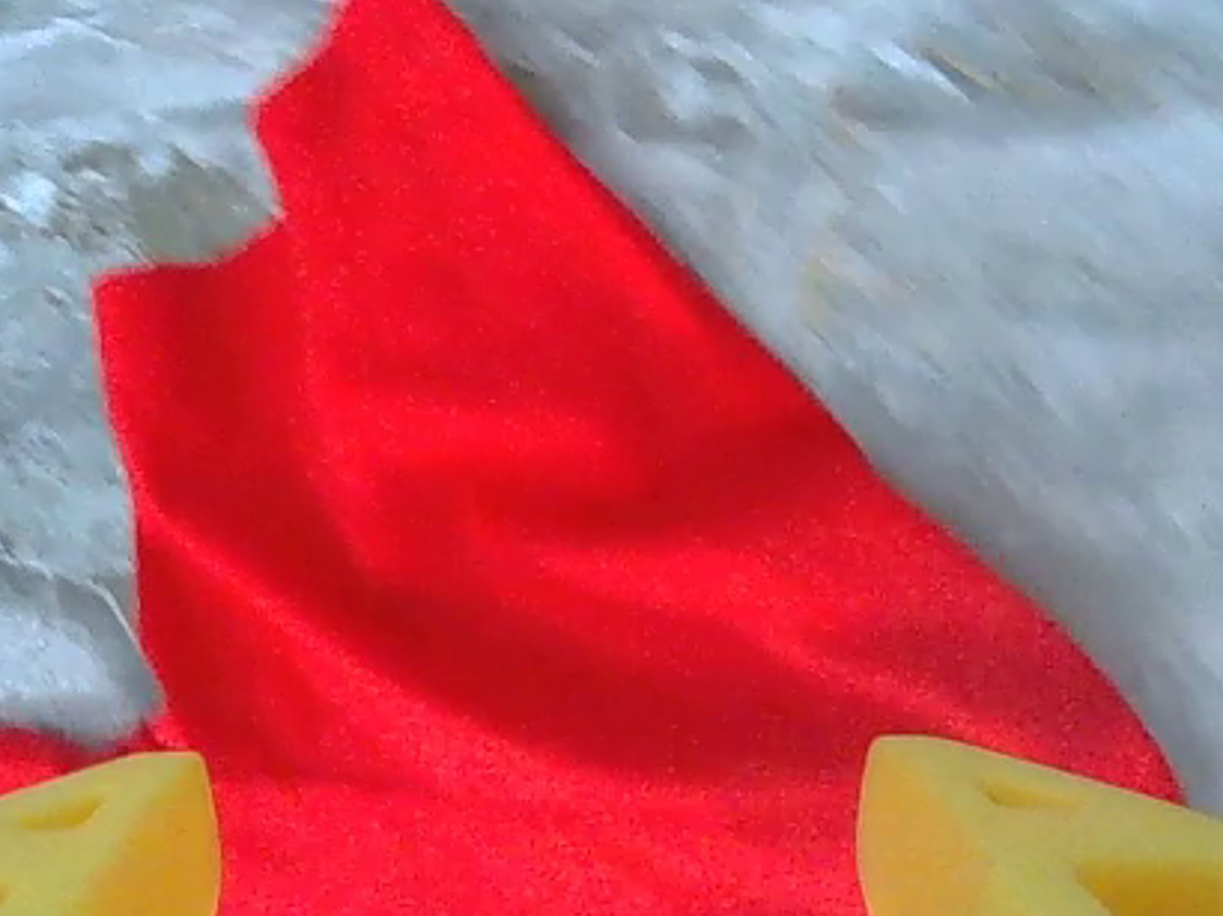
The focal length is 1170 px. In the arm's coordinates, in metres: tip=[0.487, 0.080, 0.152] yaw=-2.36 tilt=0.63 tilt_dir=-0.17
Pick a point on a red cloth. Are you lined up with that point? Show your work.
Red cloth: at (538, 610)
Where the gripper would land, going straight down: (802, 592)
Error right in the image ~ -0.049 m
Error up in the image ~ -0.004 m
Image right, in the arm's axes = (cos(yaw), sin(yaw)) = (cos(-2.36), sin(-2.36)) = (-0.710, -0.704)
Image up, in the arm's axes = (-sin(yaw), cos(yaw)) = (0.704, -0.710)
Move = error right * image right + error up * image up = -0.049 * (-0.710, -0.704) + (-0.004) * (0.704, -0.710) = (0.032, 0.037) m
New position = tip + move = (0.487, 0.080) + (0.032, 0.037) = (0.519, 0.117) m
Length of the move = sqrt(0.032**2 + 0.037**2) = 0.049 m
Lined up (within 0.02 m)? 0.049 >= 0.02, so no
